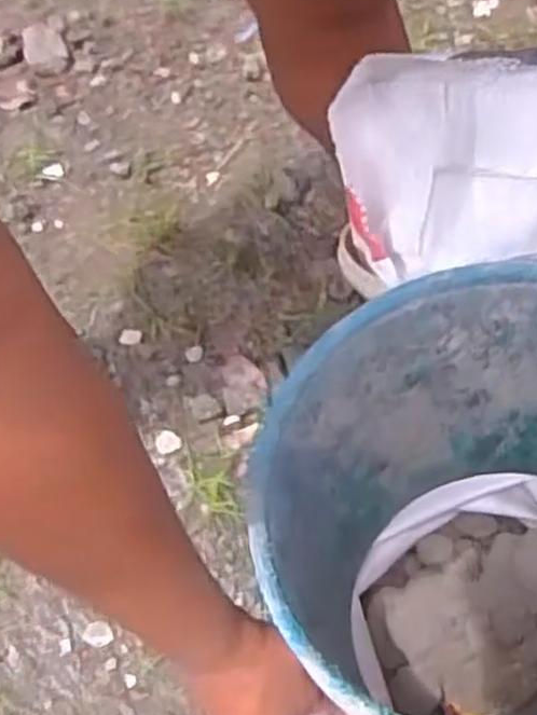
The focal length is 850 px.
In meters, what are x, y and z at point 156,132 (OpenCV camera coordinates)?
(-0.146, -0.300, 1.226)

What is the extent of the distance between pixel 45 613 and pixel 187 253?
46.9 cm

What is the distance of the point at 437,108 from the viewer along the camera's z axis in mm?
557

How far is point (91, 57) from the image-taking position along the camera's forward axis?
1.302 meters

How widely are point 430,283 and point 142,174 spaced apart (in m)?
0.699

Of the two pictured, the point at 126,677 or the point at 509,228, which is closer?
the point at 509,228

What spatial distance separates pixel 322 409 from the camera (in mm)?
588

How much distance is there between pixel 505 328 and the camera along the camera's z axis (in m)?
0.596

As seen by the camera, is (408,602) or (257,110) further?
(257,110)

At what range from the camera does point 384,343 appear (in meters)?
0.595

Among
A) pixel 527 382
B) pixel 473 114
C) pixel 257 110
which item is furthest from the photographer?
pixel 257 110

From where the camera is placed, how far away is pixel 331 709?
51.5 centimetres

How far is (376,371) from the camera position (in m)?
0.608

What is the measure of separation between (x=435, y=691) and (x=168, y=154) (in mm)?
797

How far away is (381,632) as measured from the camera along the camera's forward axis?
0.742 m

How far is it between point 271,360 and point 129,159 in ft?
1.206

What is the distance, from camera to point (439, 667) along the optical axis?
2.314ft

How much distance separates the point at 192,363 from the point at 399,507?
0.373 m

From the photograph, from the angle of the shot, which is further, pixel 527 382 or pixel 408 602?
pixel 408 602

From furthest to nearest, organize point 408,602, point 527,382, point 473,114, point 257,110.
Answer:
point 257,110
point 408,602
point 527,382
point 473,114

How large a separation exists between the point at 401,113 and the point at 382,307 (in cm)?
12.6

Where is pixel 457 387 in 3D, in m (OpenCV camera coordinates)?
(0.149, 0.024, 0.657)

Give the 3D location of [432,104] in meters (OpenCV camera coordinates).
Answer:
(0.106, -0.160, 0.558)
